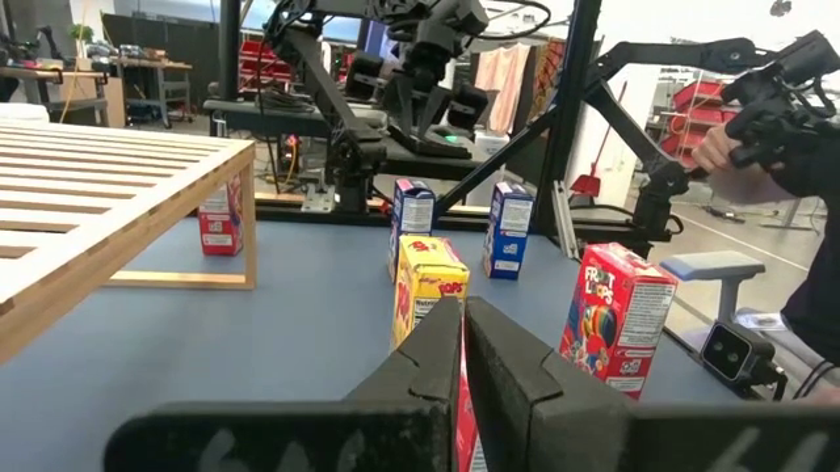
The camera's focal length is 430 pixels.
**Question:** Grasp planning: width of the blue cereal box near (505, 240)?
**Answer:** 5 cm.

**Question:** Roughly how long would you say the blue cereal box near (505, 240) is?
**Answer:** 13 cm.

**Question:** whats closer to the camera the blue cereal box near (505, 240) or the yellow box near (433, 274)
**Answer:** The yellow box.

